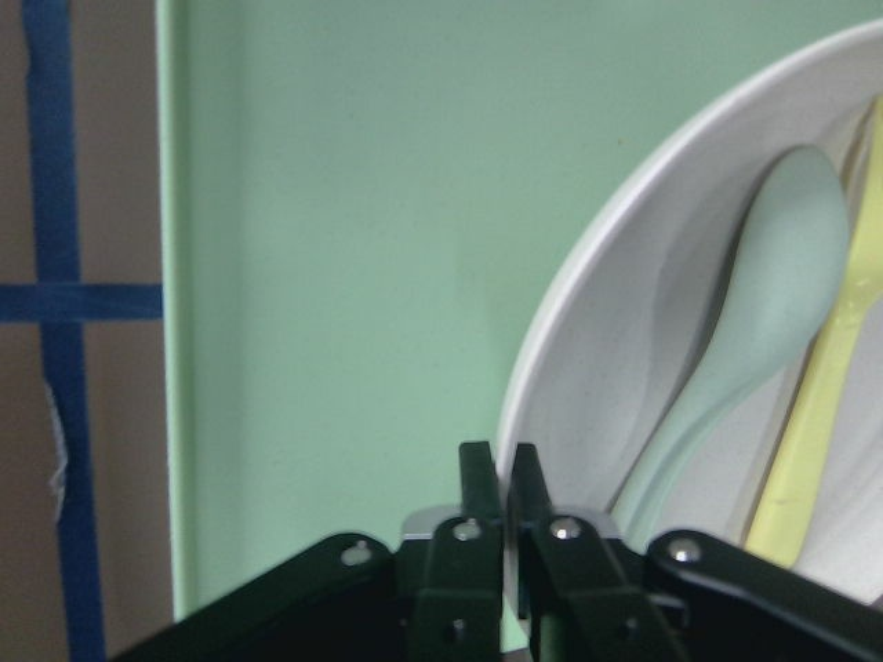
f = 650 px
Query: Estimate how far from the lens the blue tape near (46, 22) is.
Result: 5.9 inches
